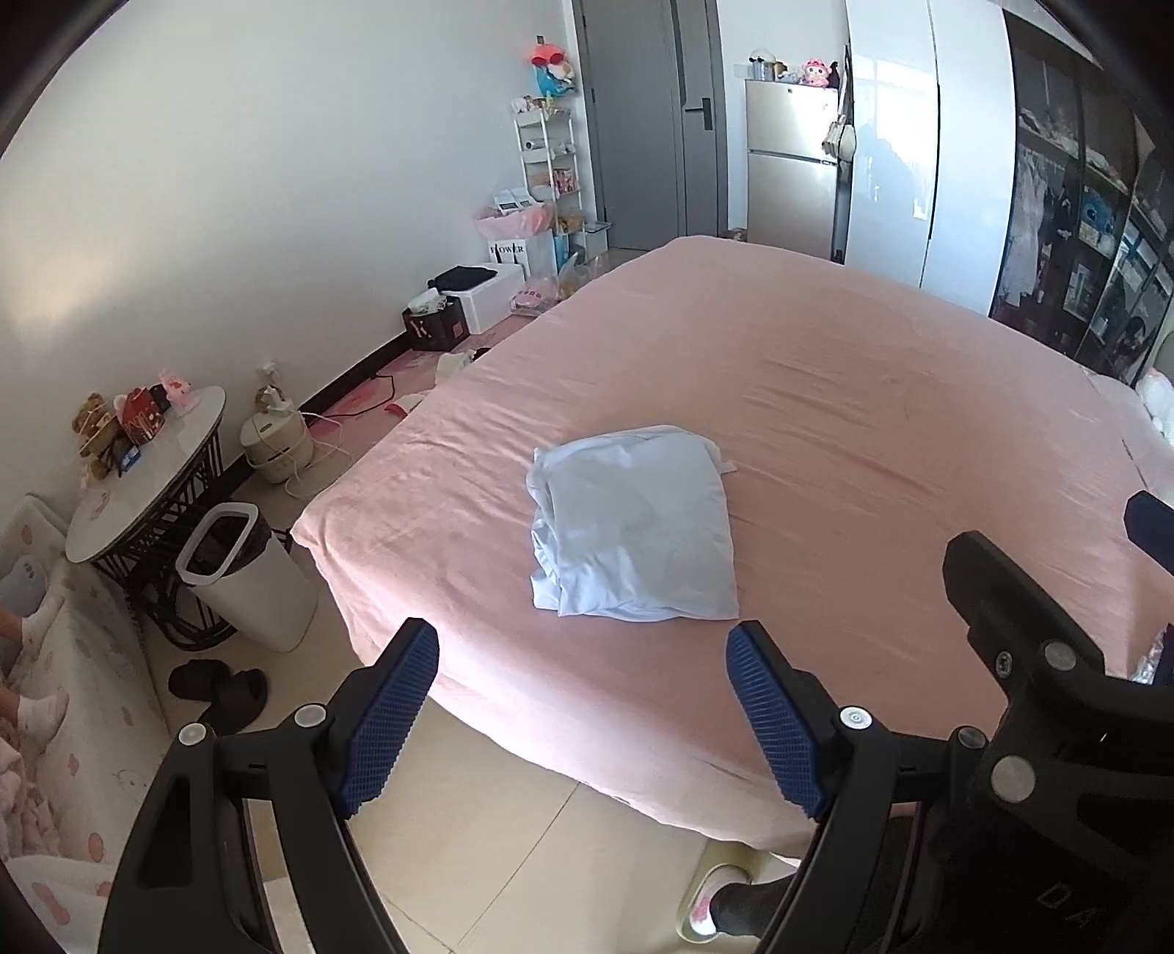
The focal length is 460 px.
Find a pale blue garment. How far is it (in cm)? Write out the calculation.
Location: (634, 525)
Opposite edges: (531, 530), (729, 521)
Apparent size = √((729 − 531)² + (530 − 521)²) = 198 px
Real size ≈ 20.1 cm
Distance from the camera = focal length × real size / apparent size = 460 × 20.1 / 198 = 46.7 cm
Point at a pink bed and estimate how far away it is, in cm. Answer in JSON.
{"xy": [880, 410], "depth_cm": 62.5}
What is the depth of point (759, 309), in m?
0.891
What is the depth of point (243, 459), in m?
1.416
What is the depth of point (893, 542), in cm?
45.6
